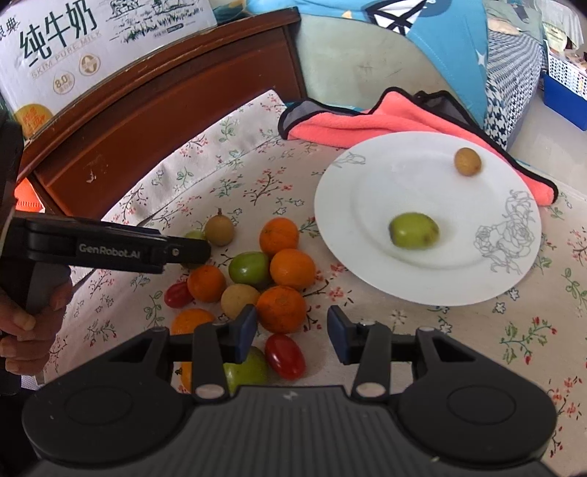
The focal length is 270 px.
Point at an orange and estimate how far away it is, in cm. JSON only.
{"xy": [280, 305], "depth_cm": 16.7}
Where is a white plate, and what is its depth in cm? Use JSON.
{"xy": [486, 216], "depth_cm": 18.6}
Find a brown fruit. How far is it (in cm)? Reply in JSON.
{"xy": [467, 161], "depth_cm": 20.3}
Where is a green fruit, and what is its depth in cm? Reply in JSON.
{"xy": [412, 229], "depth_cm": 17.3}
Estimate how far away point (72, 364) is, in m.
0.20
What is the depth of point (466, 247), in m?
0.18
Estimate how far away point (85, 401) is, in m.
0.04
